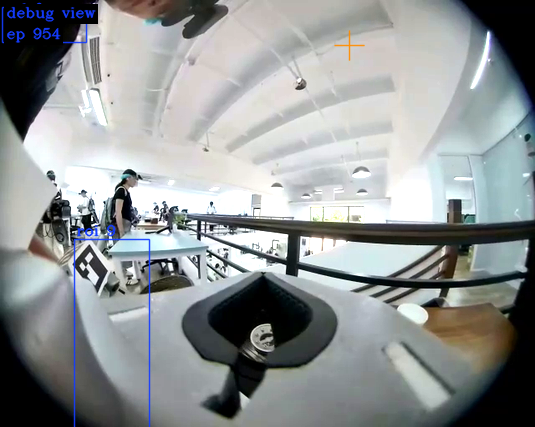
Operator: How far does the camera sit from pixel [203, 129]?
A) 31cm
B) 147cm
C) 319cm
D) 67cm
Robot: C) 319cm
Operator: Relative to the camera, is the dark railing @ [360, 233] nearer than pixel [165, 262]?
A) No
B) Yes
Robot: B) Yes
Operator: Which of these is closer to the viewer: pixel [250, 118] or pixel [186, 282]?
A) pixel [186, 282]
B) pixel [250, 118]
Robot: A) pixel [186, 282]
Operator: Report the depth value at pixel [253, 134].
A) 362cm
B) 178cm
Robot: A) 362cm
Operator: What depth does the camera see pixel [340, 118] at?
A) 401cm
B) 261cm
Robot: B) 261cm
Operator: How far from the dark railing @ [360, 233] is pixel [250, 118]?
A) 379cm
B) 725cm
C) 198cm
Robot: A) 379cm
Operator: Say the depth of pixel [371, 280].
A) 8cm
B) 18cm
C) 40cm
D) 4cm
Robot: C) 40cm
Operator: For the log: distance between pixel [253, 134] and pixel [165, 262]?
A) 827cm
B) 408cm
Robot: B) 408cm
